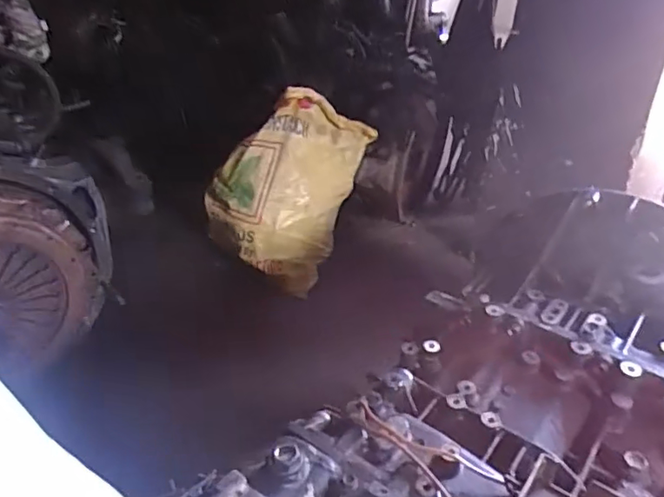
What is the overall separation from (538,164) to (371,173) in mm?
628

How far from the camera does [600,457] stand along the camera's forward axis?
2.426ft

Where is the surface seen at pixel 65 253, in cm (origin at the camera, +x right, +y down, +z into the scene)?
(-54.2, 1.0, 113.0)

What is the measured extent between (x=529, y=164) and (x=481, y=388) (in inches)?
40.25

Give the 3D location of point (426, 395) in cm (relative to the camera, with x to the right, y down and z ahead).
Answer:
(13.1, 20.4, 77.0)

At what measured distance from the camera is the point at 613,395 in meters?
0.777

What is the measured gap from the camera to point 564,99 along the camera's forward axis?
5.107 ft

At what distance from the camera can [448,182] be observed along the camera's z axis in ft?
7.020

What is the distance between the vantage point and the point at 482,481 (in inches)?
25.13

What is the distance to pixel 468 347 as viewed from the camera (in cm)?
87.1

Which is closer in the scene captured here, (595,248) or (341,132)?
(595,248)

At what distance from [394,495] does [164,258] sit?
1512mm

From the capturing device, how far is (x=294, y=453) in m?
0.591

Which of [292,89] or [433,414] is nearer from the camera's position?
[433,414]

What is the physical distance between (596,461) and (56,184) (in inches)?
42.96

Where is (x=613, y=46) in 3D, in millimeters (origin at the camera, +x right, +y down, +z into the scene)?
(752, -540, 1485)

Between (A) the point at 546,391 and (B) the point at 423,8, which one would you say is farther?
(B) the point at 423,8

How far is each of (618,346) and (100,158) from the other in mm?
1029

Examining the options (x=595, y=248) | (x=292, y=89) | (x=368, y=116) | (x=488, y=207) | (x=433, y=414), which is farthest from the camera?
(x=368, y=116)

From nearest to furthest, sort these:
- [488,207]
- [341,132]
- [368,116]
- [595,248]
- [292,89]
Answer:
[595,248]
[292,89]
[341,132]
[488,207]
[368,116]

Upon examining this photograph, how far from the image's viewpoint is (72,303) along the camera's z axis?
118.3cm

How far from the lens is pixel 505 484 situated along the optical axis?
25.19 inches

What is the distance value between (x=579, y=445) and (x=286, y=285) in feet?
3.363
